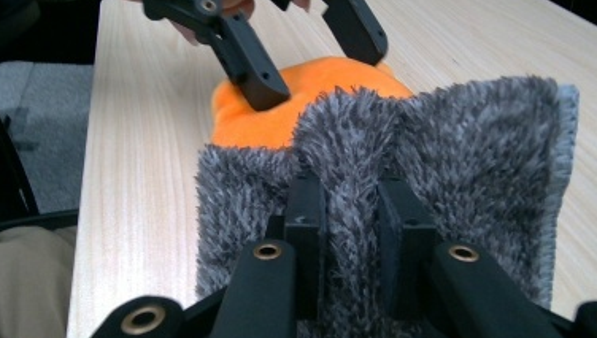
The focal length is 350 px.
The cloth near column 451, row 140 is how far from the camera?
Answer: 9 centimetres
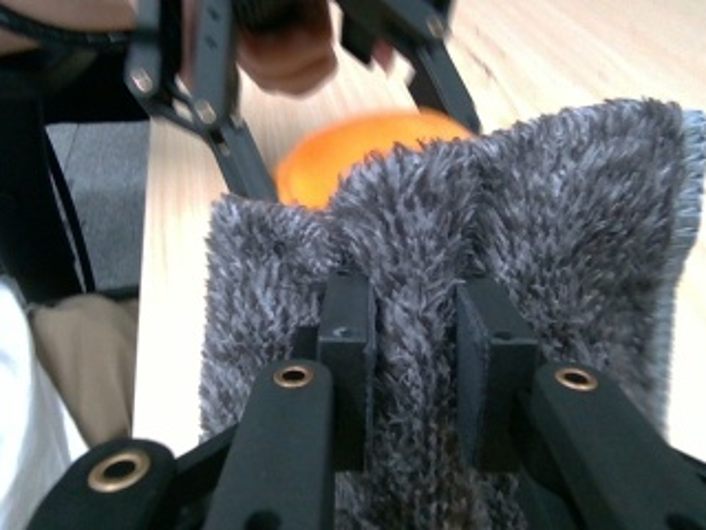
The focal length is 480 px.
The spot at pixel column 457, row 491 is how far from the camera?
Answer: 9 centimetres
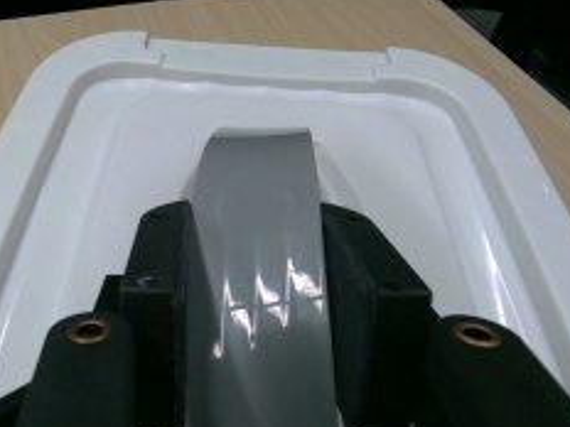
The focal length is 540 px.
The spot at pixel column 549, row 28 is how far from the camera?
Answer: 153 centimetres
